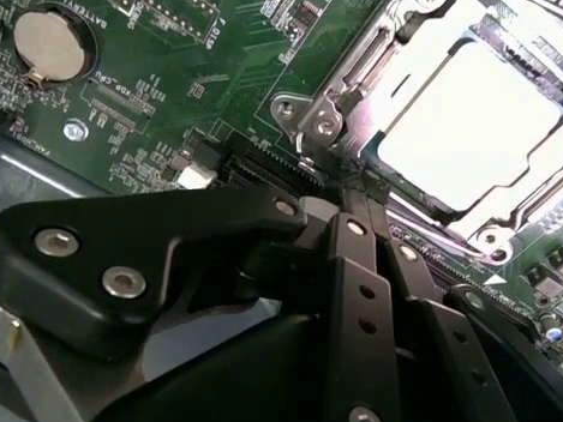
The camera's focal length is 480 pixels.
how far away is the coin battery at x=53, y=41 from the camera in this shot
The camera's distance to the coin battery at x=53, y=41 comes out to 5.5 inches.

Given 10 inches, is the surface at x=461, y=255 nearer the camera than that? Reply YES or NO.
YES

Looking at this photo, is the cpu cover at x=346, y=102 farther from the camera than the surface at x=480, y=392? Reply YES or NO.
YES

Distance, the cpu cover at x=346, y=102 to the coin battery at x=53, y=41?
The vector from the cpu cover at x=346, y=102 to the coin battery at x=53, y=41 has a length of 3.4 inches.

